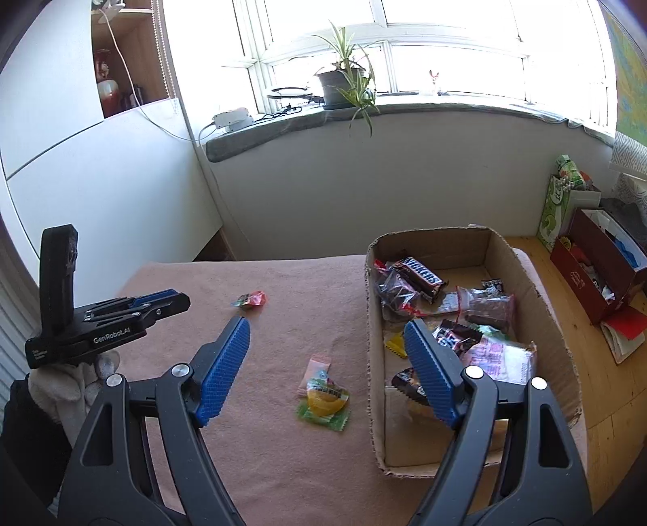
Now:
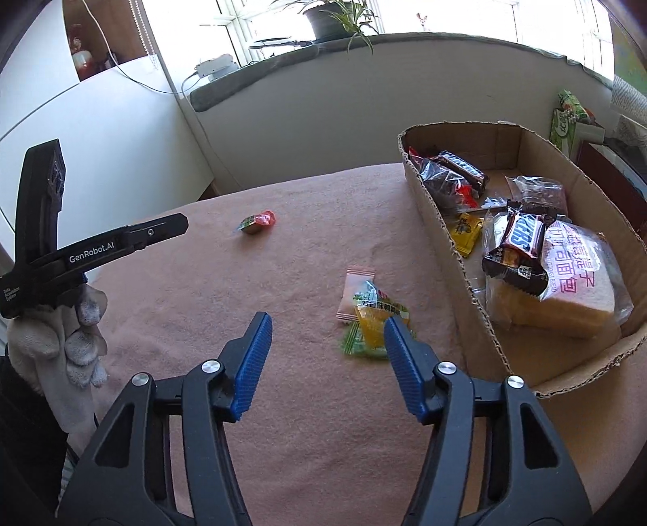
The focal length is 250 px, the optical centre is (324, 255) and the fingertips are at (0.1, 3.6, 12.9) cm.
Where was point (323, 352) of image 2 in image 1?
[285, 413]
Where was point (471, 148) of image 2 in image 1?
[439, 250]
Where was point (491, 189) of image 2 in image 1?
[448, 292]
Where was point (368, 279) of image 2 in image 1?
[324, 367]
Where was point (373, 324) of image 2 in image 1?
[318, 402]
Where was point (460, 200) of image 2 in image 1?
[407, 312]
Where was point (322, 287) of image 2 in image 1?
[292, 366]
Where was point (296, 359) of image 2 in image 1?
[266, 415]
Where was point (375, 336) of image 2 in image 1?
[318, 410]
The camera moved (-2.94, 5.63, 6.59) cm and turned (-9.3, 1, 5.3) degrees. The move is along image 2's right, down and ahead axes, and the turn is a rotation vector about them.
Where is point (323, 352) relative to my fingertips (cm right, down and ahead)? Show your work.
Match in image 1: (285, 413)
Lens distortion: too large to triangulate
Estimated depth: about 16.4 cm
Right of the camera: about -0.1 cm
Down from the camera: about 6.8 cm
Offset = (right, down, depth) - fingertips = (-0.1, 6.8, 16.4) - (0.1, 3.6, 12.9) = (-0.2, 3.2, 3.5) cm
Would closing now pinch that exact spot? no
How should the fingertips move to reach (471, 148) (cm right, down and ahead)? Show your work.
Match in image 1: (439, 250)
Lens distortion: too large to triangulate
Estimated depth: about 23.5 cm
Right of the camera: about 17.0 cm
Down from the camera: about -12.4 cm
Offset = (right, down, depth) - fingertips = (17.0, -12.4, 23.5) - (0.1, 3.6, 12.9) = (16.9, -16.0, 10.6) cm
Would closing now pinch that exact spot? no
